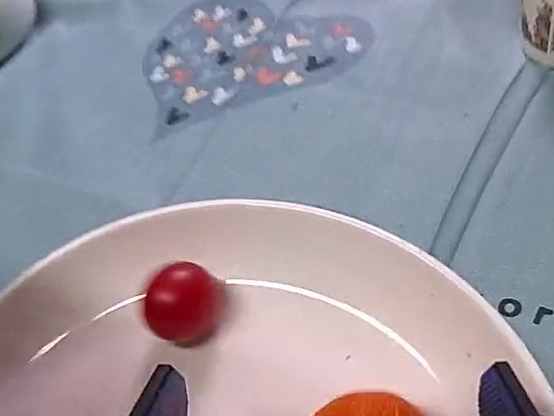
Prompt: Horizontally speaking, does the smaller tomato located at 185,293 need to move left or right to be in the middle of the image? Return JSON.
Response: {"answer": "right"}

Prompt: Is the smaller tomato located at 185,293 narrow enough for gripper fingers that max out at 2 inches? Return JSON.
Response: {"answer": true}

